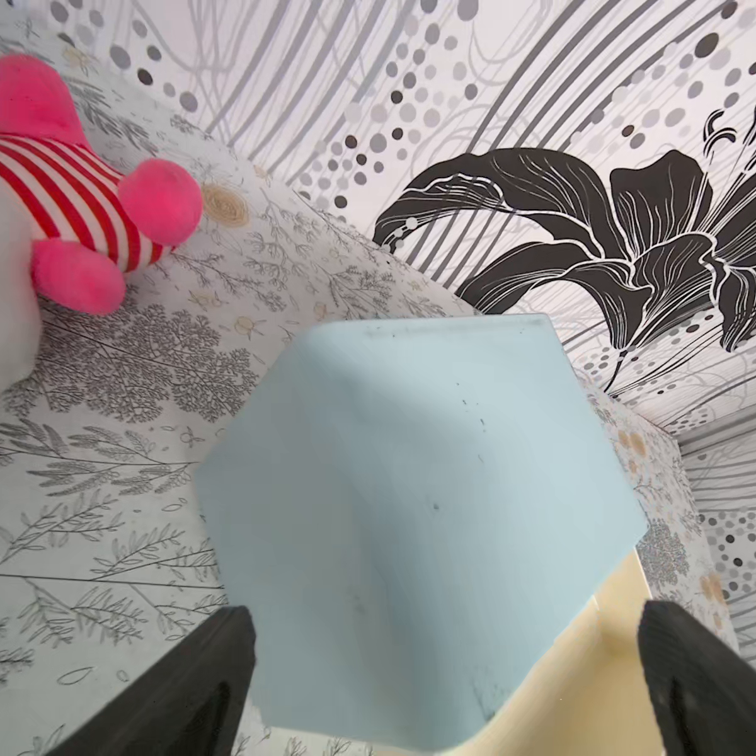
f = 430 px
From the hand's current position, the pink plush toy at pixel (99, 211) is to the left.
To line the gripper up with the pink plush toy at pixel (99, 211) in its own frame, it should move 17.6 cm left and 6.2 cm up.
